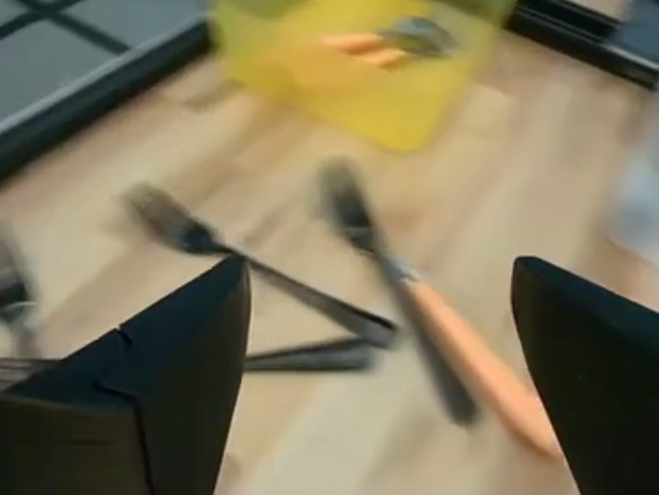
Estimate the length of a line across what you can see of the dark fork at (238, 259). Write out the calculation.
Actual size ≈ 17.8 cm
Opposite edges: (129, 198), (388, 345)
Apparent size = √((388 - 129)² + (345 - 198)²) = 298 px
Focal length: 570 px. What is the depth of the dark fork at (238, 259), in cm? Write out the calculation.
Distance = focal length · actual size / apparent size = 570 · 17.8 / 298 = 34.0 cm
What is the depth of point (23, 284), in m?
0.301
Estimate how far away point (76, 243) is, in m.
0.323
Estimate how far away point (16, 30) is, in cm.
182.4
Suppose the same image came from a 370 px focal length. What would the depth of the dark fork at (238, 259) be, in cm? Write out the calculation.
Distance = focal length · actual size / apparent size = 370 · 17.8 / 298 = 22.1 cm
